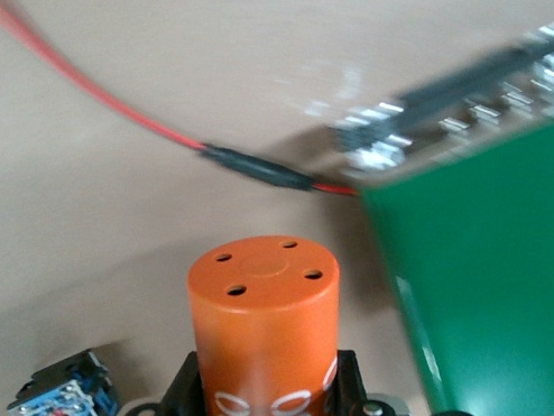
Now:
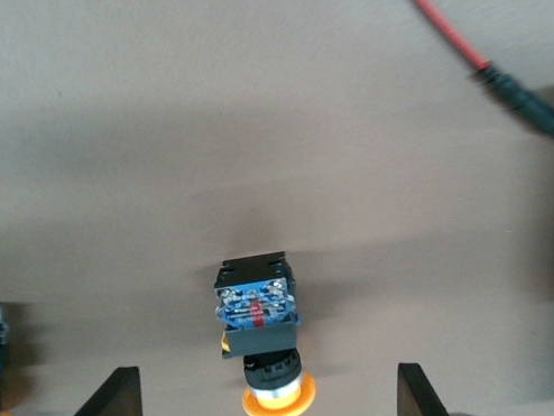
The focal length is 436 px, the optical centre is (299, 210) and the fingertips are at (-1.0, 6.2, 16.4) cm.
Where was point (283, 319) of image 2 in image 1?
out of view
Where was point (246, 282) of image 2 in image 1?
[37, 395]
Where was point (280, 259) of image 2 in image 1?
[81, 359]
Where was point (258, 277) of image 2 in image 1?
[50, 387]
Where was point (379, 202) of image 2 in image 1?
[161, 281]
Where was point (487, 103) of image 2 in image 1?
[224, 173]
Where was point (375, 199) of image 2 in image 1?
[155, 279]
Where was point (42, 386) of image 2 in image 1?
out of view
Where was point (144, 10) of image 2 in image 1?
out of view
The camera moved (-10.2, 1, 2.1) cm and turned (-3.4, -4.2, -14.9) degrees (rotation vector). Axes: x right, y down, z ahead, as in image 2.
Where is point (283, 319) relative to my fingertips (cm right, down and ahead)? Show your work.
In image 1: out of view, so can't triangulate
Depth ≈ 20.4 cm
Right of the camera = (x − centre x) × depth ÷ focal length = (283 − 299) × 20.4 ÷ 436 = -0.7 cm
Down from the camera = (y − centre y) × depth ÷ focal length = (319 − 210) × 20.4 ÷ 436 = 5.1 cm
From the fingertips = (right, down, depth) − fingertips = (-0.7, 5.1, 20.4) − (-1.0, 6.2, 16.4) = (0.3, -1.1, 4.0) cm
Would the fingertips close on that exact spot? no
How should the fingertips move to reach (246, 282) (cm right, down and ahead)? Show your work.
In image 1: (37, 395)
Lens distortion: small
Without the rotation = (37, 395) rotated by (3.4, 4.2, 14.9) degrees = (50, 294)
Parallax in x = 50 − 246 = -196 px
Pixels from centre = 50 − 299 = -249 px
Depth = (focal length × move right − pixels from centre × move ahead) ÷ parallax = (436 × (-10.2) − (-249) × 2.1) ÷ (-196) = (-4447.2 − (-522.9)) ÷ (-196) = -3924.3 ÷ (-196) = 20.0 cm
Right of the camera = (x − centre x) × depth ÷ focal length = (246 − 299) × 20.0 ÷ 436 = -2.4 cm
Down from the camera = (y − centre y) × depth ÷ focal length = (282 − 210) × 20.0 ÷ 436 = 3.3 cm
From the fingertips = (right, down, depth) − fingertips = (-2.4, 3.3, 20.0) − (-1.0, 6.2, 16.4) = (-1.4, -2.9, 3.6) cm
Would the fingertips close on that exact spot? no
